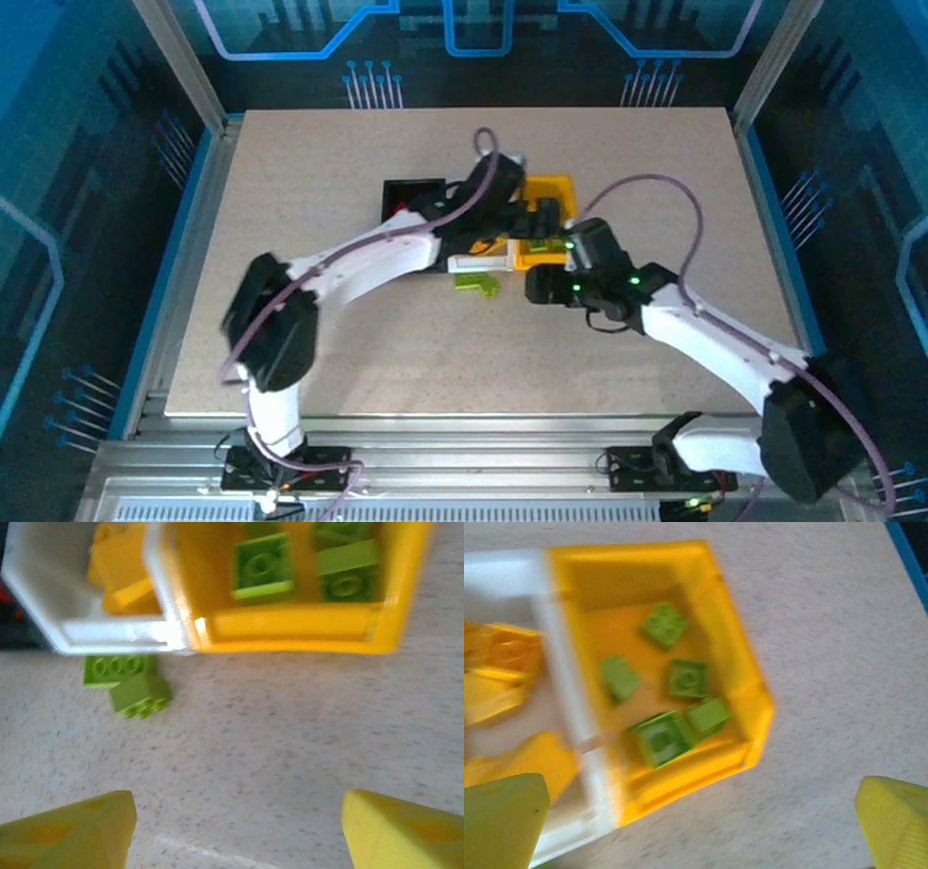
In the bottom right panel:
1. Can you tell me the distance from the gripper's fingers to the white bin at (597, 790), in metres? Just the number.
0.100
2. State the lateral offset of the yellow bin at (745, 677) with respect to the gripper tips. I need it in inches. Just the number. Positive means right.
+1.2
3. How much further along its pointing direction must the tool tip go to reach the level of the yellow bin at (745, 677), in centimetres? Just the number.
13.3
